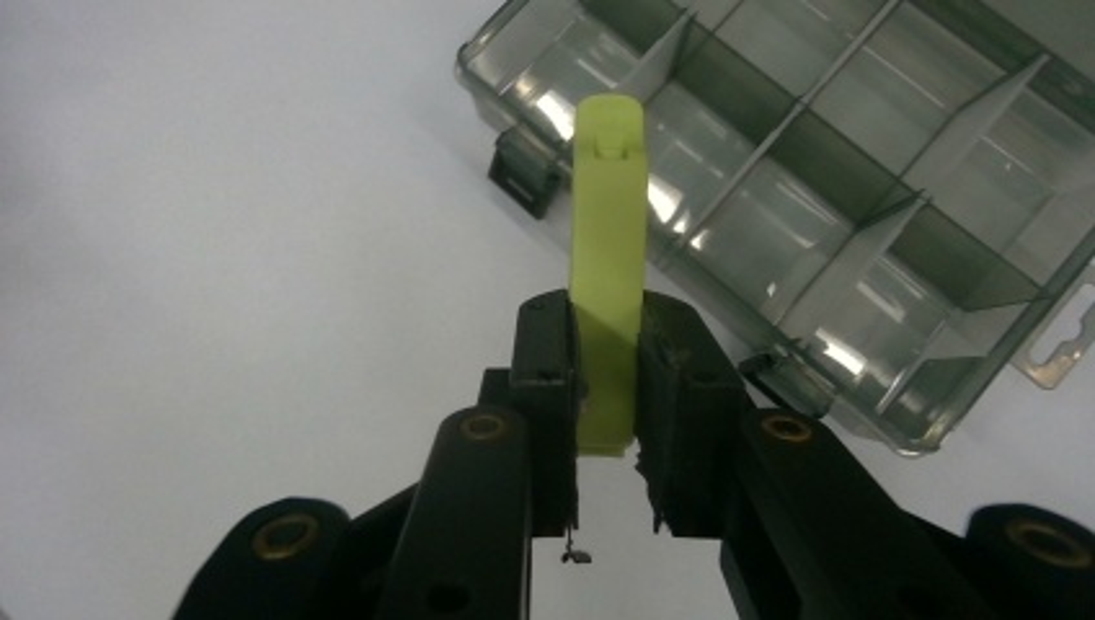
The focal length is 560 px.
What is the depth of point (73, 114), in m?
0.235
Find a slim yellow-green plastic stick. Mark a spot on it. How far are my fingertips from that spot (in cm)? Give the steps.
Where the fingertips would meet: at (591, 342), depth: about 11.2 cm
Slim yellow-green plastic stick: at (610, 148), depth: about 8.4 cm
Ahead = object depth - fingertip depth = 8.4 - 11.2 = -2.8 cm
Right of the fingertips: about 0.1 cm
Down from the fingertips: about -3.0 cm
Distance = sqrt(ahead^2 + right^2 + down^2) = sqrt((-2.8)^2 + 0.1^2 + (-3.0)^2) = 4.1 cm
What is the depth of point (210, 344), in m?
0.220
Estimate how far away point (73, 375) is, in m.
0.221
